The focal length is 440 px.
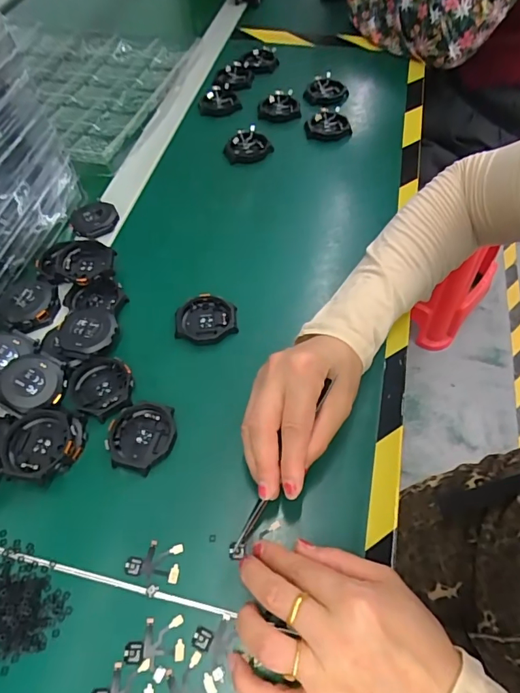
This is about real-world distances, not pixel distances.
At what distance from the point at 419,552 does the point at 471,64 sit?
726mm

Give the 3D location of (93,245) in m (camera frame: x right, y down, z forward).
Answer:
(-0.161, -0.099, 0.430)

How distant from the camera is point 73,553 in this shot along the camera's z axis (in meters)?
0.294

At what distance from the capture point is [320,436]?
0.930ft

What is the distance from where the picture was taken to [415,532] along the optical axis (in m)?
0.472

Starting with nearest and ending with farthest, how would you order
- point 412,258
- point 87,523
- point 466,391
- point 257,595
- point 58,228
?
point 257,595, point 87,523, point 412,258, point 58,228, point 466,391

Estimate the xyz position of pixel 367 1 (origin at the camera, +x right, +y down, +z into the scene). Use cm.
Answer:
(17.1, -55.1, 70.6)

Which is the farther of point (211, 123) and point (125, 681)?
point (211, 123)

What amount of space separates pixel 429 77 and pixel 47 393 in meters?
0.678

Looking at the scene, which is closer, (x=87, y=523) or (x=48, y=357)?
(x=87, y=523)

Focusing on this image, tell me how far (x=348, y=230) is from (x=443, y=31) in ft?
1.070

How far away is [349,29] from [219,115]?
13.17 inches

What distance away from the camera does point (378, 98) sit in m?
0.664

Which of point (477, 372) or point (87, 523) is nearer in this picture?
point (87, 523)

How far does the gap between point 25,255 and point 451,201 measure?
0.400m

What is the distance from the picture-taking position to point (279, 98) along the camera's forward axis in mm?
603

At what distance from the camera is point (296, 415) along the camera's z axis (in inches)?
10.71

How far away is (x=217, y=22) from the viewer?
2.632 ft

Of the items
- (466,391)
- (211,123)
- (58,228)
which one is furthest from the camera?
(466,391)

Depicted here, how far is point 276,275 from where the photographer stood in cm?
78.7

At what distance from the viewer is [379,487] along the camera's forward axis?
31.3 cm

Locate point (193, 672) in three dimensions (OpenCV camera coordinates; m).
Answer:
(-0.038, 0.189, 0.256)

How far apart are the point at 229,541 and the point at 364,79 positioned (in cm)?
66.1
